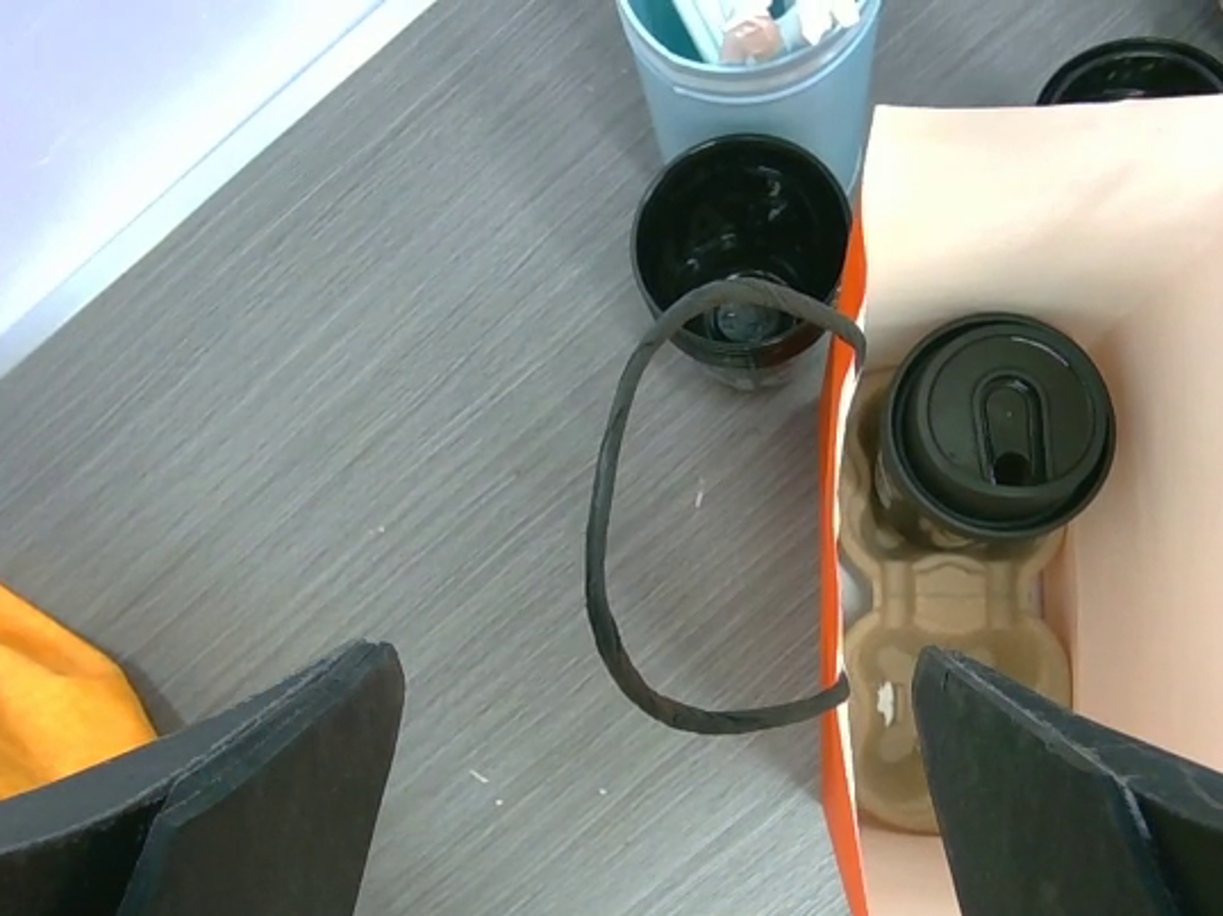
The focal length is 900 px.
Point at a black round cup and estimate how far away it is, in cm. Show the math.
Location: (999, 430)
Edge pixels: (880, 428), (1115, 428)
Size in pixels = 1115 − 880 = 235 px
Physical size ≈ 8.6 cm
Distance = focal length × physical size ÷ size in pixels = 900 × 8.6 ÷ 235 = 32.9 cm
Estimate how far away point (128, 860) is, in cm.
7.4
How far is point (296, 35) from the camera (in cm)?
52.2
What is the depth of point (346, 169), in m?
0.516
